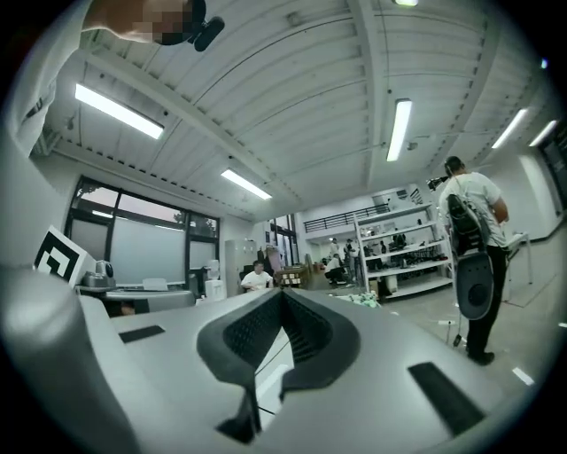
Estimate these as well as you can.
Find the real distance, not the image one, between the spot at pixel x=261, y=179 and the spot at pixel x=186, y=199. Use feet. 6.0 ft
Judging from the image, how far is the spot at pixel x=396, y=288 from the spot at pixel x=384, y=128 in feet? 9.7 ft
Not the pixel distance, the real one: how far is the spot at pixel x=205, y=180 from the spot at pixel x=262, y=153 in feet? 4.5 ft
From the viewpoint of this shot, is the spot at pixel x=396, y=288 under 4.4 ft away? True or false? false
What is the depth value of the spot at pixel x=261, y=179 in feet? 9.0 ft
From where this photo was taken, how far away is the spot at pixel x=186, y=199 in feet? 8.8 ft
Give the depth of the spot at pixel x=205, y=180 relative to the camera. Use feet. 8.1 ft
